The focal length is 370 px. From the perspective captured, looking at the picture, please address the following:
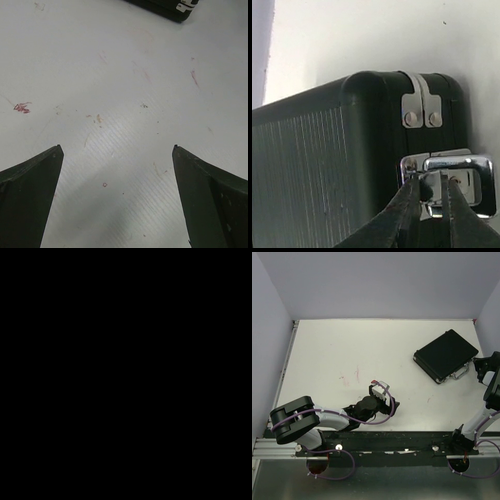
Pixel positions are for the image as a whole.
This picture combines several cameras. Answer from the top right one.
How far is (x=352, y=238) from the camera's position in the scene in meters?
0.09

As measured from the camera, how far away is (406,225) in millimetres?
98

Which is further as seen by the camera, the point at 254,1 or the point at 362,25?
the point at 254,1

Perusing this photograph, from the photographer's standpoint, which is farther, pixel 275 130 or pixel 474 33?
pixel 275 130

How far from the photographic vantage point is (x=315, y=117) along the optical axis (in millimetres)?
186

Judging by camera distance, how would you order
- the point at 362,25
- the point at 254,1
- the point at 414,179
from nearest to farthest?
the point at 414,179 → the point at 362,25 → the point at 254,1

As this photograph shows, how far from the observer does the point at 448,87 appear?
0.566 feet

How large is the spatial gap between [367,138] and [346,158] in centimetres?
1.6

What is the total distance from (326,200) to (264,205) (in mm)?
103

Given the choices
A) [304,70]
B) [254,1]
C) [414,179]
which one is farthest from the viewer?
[254,1]

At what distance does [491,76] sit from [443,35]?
0.04 m

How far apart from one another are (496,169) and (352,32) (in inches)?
6.17

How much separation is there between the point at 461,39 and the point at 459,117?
4.1 cm

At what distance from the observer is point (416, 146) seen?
6.27 inches

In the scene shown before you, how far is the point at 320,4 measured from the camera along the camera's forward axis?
0.32 meters

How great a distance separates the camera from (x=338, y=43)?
0.30 m

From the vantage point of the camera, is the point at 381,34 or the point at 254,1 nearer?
the point at 381,34

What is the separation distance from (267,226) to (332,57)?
13.5cm

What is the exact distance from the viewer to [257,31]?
17.49 inches

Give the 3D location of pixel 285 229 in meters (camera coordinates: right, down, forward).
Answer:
(-0.055, 0.065, 0.240)

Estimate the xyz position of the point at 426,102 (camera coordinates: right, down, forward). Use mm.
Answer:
(22, -9, 163)

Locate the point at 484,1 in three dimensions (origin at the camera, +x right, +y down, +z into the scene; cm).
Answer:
(5.0, -5.8, 17.0)

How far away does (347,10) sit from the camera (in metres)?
0.28
